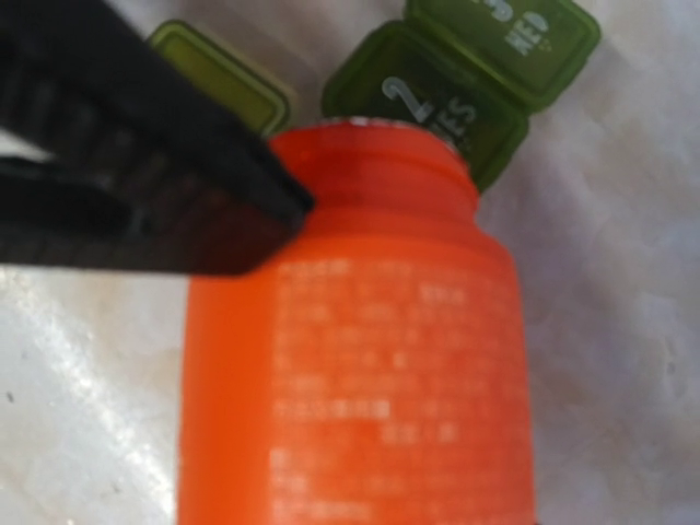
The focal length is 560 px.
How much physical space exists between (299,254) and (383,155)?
0.020 metres

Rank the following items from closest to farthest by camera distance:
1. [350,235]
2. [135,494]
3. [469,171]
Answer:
1. [350,235]
2. [469,171]
3. [135,494]

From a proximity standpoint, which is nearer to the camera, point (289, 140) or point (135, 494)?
point (289, 140)

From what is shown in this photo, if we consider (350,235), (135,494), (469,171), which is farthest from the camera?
(135,494)

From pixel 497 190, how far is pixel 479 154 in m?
0.028

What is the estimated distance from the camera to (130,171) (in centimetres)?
4.4

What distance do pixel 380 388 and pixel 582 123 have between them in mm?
115

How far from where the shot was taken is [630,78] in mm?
142

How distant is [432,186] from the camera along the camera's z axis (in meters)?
0.076

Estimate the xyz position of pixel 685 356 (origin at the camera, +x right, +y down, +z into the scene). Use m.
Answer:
(0.095, 0.026, 0.141)

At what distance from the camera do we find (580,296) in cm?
14.1

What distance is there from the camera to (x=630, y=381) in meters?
0.140

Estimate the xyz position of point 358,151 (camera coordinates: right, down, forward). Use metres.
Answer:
(0.002, -0.015, 0.075)

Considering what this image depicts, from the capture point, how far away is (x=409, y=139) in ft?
0.254

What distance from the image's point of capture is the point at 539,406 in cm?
14.0

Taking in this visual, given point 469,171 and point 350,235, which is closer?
point 350,235

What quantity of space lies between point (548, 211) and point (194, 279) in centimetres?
10.0

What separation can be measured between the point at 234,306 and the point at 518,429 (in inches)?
1.52

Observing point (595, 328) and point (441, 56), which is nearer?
point (441, 56)

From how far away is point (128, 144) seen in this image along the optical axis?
0.041 meters

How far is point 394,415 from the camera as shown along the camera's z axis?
0.189ft

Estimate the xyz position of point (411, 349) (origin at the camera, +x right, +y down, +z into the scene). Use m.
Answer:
(0.007, 0.010, 0.061)

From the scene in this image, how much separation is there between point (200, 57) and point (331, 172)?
0.225 ft
